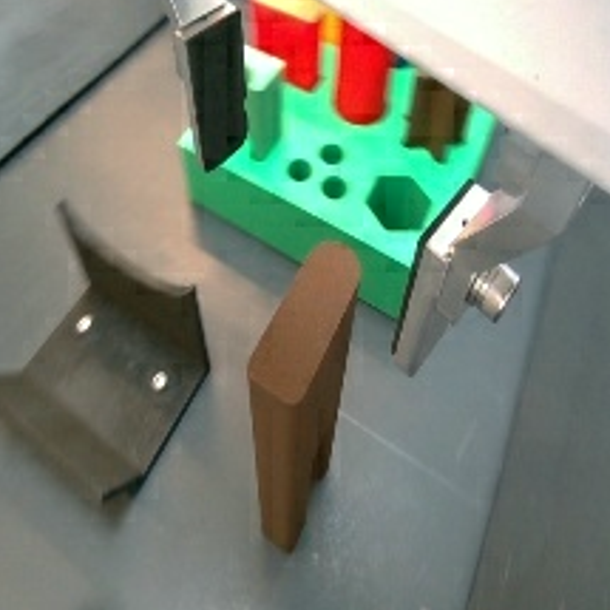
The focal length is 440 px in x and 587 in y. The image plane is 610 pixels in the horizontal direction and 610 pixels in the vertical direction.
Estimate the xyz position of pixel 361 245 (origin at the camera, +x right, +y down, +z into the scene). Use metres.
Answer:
(0.042, -0.034, 0.337)

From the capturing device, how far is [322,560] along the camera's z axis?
276 millimetres

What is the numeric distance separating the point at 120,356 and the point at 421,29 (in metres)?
0.307

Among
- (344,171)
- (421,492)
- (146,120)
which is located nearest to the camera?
(421,492)

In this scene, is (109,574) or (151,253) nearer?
(109,574)

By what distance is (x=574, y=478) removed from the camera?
263mm

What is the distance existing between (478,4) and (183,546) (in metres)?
0.276

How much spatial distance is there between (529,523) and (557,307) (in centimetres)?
14.6

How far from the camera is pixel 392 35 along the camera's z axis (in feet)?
0.263

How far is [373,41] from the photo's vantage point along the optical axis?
0.355m

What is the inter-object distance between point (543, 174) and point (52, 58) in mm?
530

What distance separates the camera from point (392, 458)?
0.309 meters

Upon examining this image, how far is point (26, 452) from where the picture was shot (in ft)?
0.981

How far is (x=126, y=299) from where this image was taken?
13.01 inches

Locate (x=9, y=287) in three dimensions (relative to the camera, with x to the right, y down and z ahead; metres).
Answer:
(-0.251, -0.011, 0.364)

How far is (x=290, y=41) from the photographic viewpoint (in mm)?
398

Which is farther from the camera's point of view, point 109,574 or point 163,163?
point 163,163

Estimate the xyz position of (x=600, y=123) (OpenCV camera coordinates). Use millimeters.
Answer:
(41, -19, 64)

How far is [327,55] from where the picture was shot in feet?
1.474

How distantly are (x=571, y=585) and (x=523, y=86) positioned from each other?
0.235 metres

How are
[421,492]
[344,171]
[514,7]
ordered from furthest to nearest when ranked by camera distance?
[344,171]
[421,492]
[514,7]

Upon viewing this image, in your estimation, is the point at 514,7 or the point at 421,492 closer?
the point at 514,7

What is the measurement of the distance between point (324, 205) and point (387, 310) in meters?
0.081
